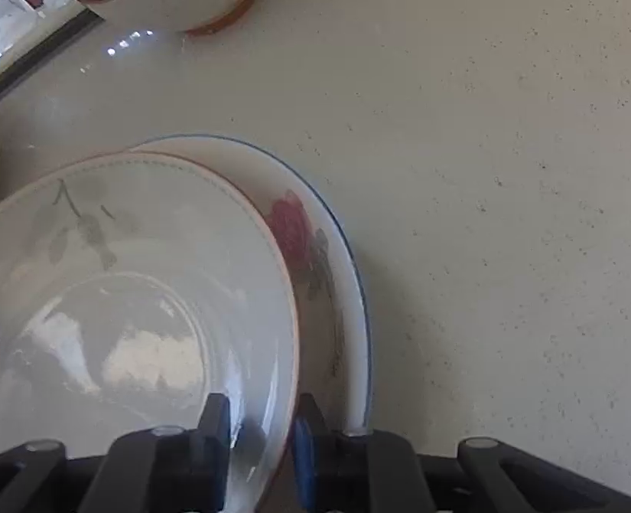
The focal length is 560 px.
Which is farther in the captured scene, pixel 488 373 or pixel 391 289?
pixel 391 289

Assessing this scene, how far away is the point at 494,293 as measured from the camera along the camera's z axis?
0.184 metres

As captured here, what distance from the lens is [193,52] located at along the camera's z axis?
30.2cm

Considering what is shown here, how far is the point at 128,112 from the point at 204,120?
0.061 m

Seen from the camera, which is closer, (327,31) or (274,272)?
(274,272)

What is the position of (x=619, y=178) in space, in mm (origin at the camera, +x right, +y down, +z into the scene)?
(110, -28, 180)

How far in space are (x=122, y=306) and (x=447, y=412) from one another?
0.118 meters

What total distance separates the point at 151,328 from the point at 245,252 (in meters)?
0.047

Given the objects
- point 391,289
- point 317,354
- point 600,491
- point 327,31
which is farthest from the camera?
point 327,31

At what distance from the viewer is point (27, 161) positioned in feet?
1.087

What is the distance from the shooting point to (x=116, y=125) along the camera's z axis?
304 mm

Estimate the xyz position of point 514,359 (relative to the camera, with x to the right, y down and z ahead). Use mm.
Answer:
(65, 33, 172)

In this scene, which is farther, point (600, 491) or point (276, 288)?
point (276, 288)

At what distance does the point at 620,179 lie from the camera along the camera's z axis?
18.0 cm

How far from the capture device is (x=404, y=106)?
0.751 feet

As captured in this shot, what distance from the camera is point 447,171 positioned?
209mm

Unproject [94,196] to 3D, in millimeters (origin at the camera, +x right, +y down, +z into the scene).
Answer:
(-81, -23, 197)

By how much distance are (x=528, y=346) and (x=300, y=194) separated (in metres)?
0.088

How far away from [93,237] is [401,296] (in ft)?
0.378

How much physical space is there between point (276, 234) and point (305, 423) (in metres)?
0.072

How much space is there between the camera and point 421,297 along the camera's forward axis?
0.635ft

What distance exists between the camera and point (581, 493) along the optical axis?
2.78 inches

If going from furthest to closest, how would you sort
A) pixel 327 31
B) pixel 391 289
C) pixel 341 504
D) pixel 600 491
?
pixel 327 31
pixel 391 289
pixel 341 504
pixel 600 491
